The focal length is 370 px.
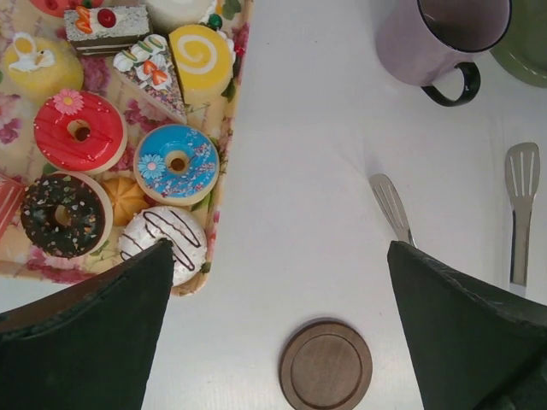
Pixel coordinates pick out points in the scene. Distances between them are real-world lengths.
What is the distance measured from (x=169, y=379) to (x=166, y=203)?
155 millimetres

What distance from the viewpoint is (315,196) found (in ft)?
1.159

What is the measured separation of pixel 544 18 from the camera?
1.315ft

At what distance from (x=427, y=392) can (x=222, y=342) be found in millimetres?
250

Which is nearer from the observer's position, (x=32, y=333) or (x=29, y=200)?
(x=32, y=333)

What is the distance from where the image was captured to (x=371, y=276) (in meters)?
0.358

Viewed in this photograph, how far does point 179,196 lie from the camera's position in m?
0.303

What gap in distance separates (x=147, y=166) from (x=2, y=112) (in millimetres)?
139

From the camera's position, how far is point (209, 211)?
33.2cm

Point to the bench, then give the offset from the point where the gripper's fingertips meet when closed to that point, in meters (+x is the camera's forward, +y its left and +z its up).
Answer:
(305, 171), offset (0.204, -0.028, 0.051)

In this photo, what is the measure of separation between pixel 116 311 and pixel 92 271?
246 mm

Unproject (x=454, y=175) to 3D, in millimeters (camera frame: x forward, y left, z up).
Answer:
(379, -190, 31)

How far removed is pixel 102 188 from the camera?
0.296 meters

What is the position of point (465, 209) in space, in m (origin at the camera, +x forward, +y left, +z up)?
(0.378, -0.202, -0.005)

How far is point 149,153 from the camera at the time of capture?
297mm

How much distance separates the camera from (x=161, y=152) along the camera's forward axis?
0.985 feet

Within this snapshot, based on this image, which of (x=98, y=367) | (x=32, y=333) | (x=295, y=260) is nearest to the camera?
(x=32, y=333)

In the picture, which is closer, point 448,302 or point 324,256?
point 448,302
